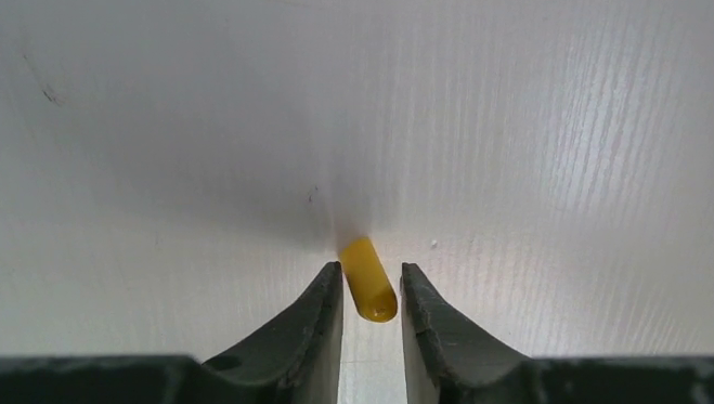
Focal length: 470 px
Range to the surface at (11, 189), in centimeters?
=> 12.4 centimeters
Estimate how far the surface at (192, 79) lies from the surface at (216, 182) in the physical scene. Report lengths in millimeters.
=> 29 millimeters
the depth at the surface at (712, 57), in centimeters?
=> 15.4 centimeters
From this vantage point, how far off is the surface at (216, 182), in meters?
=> 0.135 meters
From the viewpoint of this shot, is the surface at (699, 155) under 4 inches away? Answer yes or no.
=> no
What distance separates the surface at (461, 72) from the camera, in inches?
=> 5.4 inches
